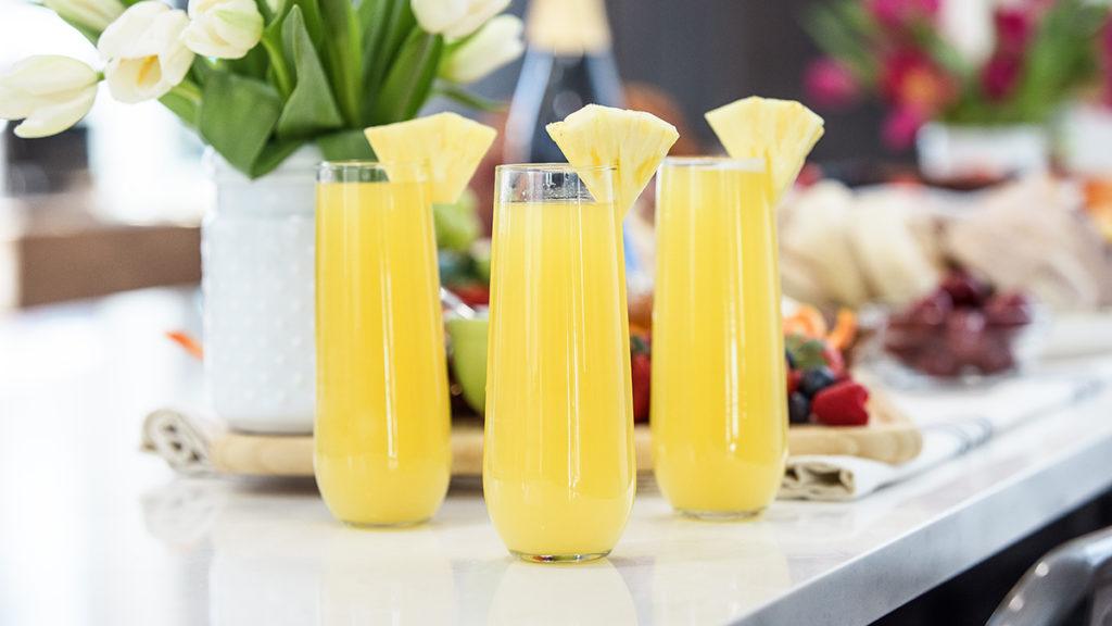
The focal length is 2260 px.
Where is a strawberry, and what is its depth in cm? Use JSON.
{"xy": [641, 375], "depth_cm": 101.8}
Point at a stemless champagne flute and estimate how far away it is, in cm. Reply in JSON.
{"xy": [556, 365], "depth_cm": 85.6}
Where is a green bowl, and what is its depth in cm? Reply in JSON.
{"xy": [469, 359], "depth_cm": 104.1}
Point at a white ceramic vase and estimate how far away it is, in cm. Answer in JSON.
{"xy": [262, 296], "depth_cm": 102.3}
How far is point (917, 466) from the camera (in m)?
1.03
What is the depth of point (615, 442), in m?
0.86
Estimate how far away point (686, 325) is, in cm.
93.2
